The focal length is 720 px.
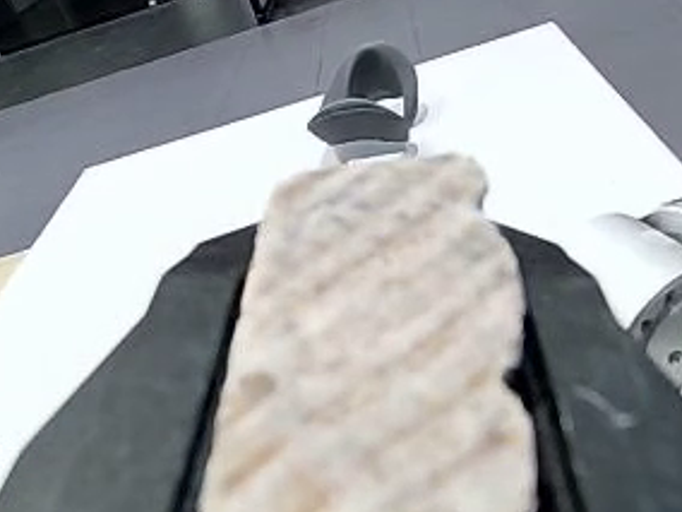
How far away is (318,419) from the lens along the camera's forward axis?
0.211 ft

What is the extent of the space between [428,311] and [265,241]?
2.0cm

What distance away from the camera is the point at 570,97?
30.96 inches

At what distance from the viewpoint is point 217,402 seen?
0.067 m

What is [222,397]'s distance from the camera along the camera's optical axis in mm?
68

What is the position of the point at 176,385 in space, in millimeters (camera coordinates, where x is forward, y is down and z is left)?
(68, 12, 15)

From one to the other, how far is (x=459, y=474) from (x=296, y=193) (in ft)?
0.125

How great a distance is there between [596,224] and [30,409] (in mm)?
512

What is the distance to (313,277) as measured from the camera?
0.246 ft

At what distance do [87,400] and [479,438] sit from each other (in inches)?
1.36

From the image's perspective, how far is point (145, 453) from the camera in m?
0.062

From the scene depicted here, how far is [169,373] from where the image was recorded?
0.069 metres

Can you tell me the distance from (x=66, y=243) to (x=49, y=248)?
26mm

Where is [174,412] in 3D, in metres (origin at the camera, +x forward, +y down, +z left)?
(0.065, 0.014, 0.015)

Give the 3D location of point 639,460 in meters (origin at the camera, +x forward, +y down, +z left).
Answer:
(0.059, 0.017, -0.024)

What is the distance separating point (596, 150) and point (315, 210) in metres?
0.650

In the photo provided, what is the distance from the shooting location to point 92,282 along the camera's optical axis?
786 millimetres

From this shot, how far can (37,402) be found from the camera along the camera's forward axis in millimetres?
630
